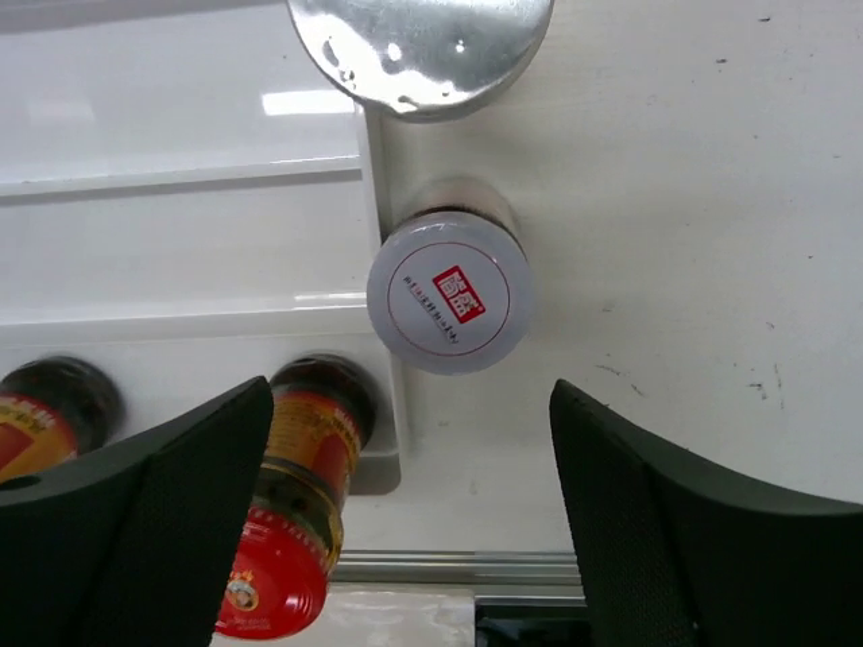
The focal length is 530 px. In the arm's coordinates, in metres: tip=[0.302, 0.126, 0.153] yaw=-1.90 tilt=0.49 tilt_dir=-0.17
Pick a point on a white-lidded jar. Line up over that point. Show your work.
White-lidded jar: at (451, 276)
Going straight down, the gripper lands at: (426, 324)
Offset right in the image ~ 0.008 m
Offset up in the image ~ 0.019 m
Image right, in the arm's axes = (cos(yaw), sin(yaw)) = (cos(-1.90), sin(-1.90)) = (-0.323, -0.946)
Image up, in the arm's axes = (-sin(yaw), cos(yaw)) = (0.946, -0.323)
Move = offset right * image right + offset up * image up = 0.008 * (-0.323, -0.946) + 0.019 * (0.946, -0.323) = (0.015, -0.014) m
New position = tip + move = (0.302, 0.126) + (0.015, -0.014) = (0.317, 0.112) m
Distance to move = sqrt(0.015**2 + (-0.014)**2) = 0.021 m
Already lined up (within 0.02 m)? 0.021 >= 0.02, so no
